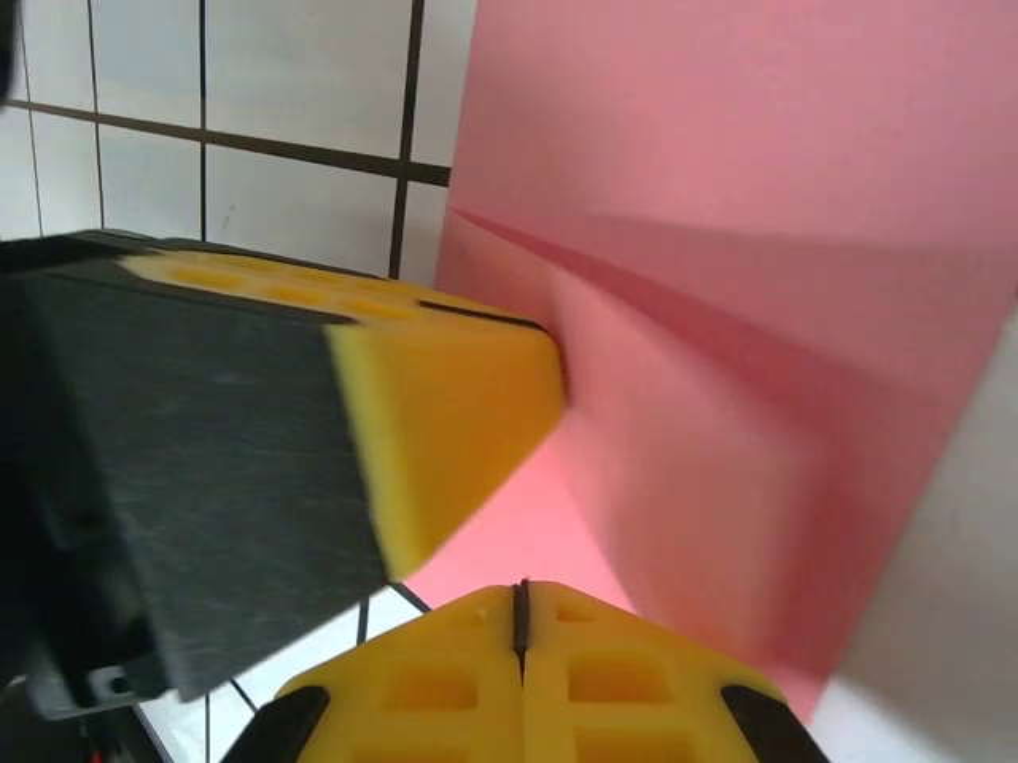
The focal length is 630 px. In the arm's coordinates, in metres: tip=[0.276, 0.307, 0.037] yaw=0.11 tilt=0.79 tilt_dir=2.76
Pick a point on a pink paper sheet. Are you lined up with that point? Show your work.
Pink paper sheet: at (775, 183)
Going straight down, the gripper lands at: (621, 564)
Error right in the picture ≈ 0.027 m
Error up in the picture ≈ 0.062 m
Picture right, in the arm's axes = (cos(yaw), sin(yaw)) = (cos(0.11), sin(0.11)) = (0.994, 0.110)
Picture up, in the arm's axes = (-sin(yaw), cos(yaw)) = (-0.110, 0.994)
Move = error right · picture right + error up · picture up = 0.027 · (0.994, 0.110) + 0.062 · (-0.110, 0.994) = (0.020, 0.065) m
Goal = tip + move = (0.276, 0.307) + (0.020, 0.065) = (0.296, 0.372) m
Length of the move = √(0.020² + 0.065²) = 0.068 m
Lined up (within 0.02 m)? 0.068 ≥ 0.02, so no
